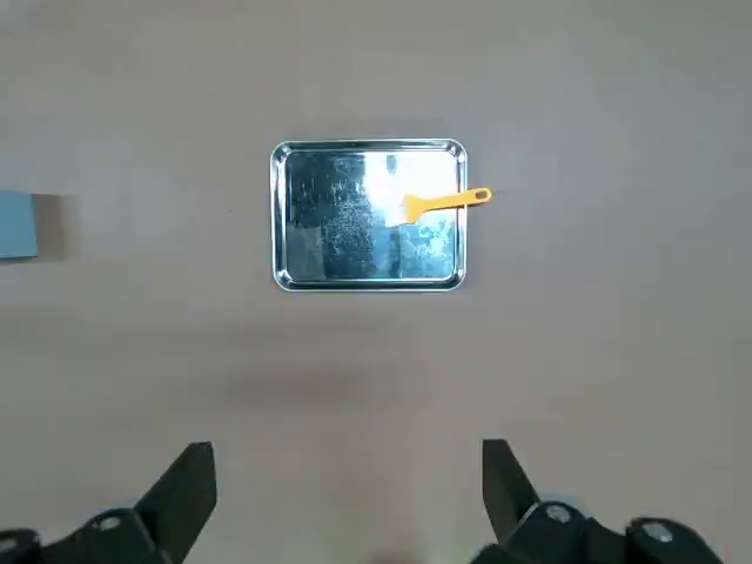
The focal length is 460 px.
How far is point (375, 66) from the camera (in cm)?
61.8
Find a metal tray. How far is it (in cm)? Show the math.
Location: (289, 274)
Edges: (368, 140), (368, 289)
Size in pixels = 289 - 140 = 149 px
True size ~ 20.5 cm
Distance = focal length * true size / size in pixels = 460 * 20.5 / 149 = 63.3 cm
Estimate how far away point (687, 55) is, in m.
0.601
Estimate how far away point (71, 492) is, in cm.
69.5
